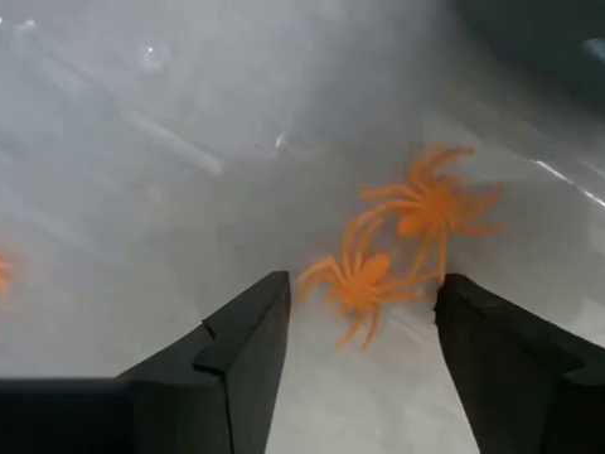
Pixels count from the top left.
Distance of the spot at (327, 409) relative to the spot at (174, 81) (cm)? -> 9.6 centimeters
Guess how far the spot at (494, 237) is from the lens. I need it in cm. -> 9.9 centimeters
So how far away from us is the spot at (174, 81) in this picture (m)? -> 0.102 meters
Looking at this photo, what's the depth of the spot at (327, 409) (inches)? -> 4.5 inches
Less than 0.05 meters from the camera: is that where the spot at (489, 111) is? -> no
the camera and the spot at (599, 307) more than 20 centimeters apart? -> no
